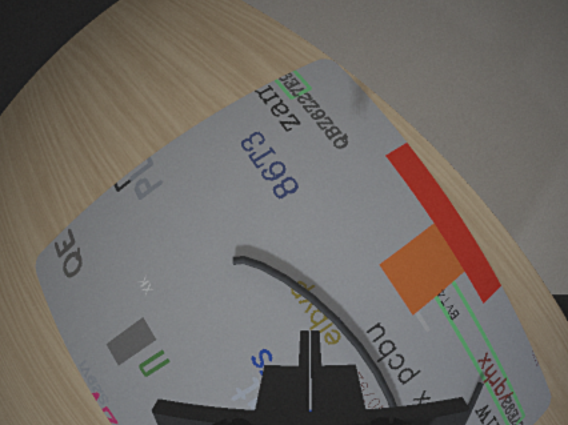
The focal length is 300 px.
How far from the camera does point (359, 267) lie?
0.655 feet

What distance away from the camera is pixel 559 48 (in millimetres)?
1363

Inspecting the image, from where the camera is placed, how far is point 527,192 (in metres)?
1.097

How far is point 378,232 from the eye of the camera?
8.06 inches

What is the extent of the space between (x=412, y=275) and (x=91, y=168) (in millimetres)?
281

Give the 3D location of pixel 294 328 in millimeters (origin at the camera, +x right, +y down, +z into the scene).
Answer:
(6, 78, 192)

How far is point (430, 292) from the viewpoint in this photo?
192 millimetres

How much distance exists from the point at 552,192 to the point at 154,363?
5.717ft

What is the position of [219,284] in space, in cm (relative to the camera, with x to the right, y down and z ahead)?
(-4.6, 4.9, 20.1)

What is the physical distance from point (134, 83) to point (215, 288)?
0.211m

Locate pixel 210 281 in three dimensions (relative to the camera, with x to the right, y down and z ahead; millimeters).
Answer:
(-53, 48, 202)

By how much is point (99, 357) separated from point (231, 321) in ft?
0.400

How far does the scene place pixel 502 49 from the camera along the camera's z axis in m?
1.320

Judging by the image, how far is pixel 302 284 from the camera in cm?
19.9

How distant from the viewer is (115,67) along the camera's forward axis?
0.257 meters

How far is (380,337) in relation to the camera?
18.7 cm

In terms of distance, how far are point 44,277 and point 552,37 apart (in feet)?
9.811

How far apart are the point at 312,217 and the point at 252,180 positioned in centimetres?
5.2
